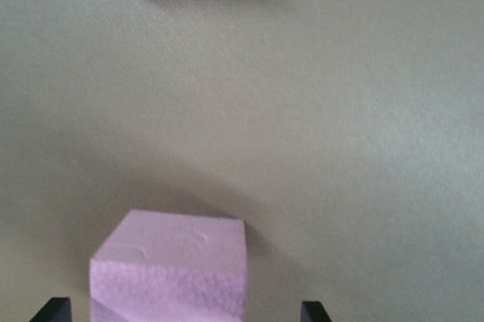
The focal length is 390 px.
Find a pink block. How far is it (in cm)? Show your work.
Position in the image: (169, 272)
Endpoints: (91, 300), (242, 314)
Span in the image = √((242 - 91)² + (314 - 300)²) = 152 px
Physical span ≈ 5.8 cm
Depth = focal length · physical span / span in the image = 390 · 5.8 / 152 = 14.9 cm
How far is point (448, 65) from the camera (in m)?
0.180
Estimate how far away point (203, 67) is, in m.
0.189
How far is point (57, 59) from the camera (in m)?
0.193
